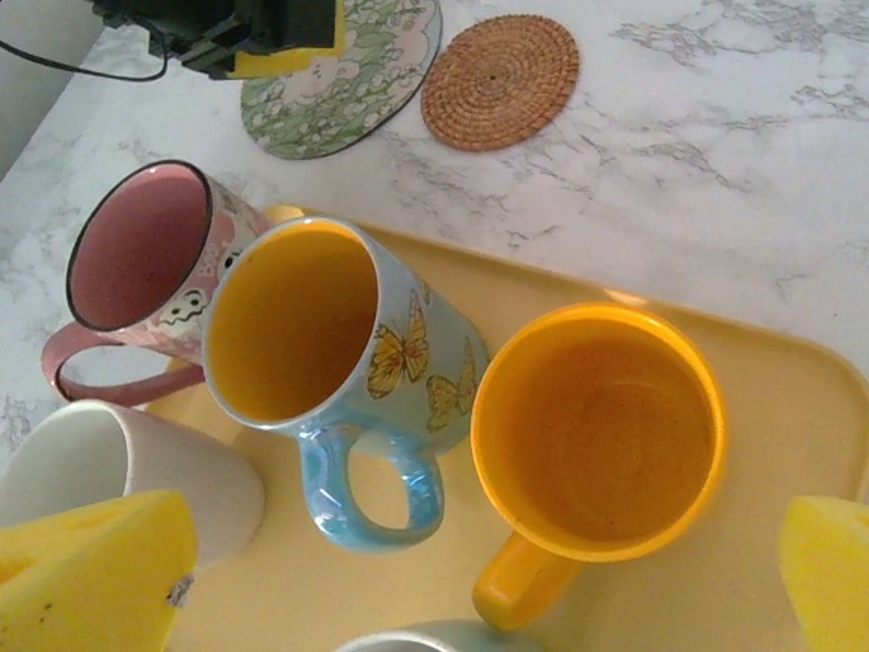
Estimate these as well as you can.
**Question:** Reading the image from its top edge downward, does the white cup at column 95, row 452 come after the blue cup at column 334, row 350?
**Answer:** yes

**Question:** If the robot kept only the right half of the image, would the pink cup at column 156, row 248 still be visible?
**Answer:** no

**Question:** If someone accidentally deleted half the image and the pink cup at column 156, row 248 vanished, which half went, left or right?
**Answer:** left

**Question:** Is the blue cup at column 334, row 350 the wrong answer to 'which is more to the right in this image, the blue cup at column 334, row 350 or the yellow cup at column 598, row 433?'
**Answer:** yes

**Question:** Were the yellow cup at column 598, row 433 moved across to the gripper's other side, would it appear left of the gripper in the image?
**Answer:** yes

**Question:** Where would you grab the white cup at column 95, row 452, its left or right side, to pull it in toward the middle of the image?
**Answer:** right

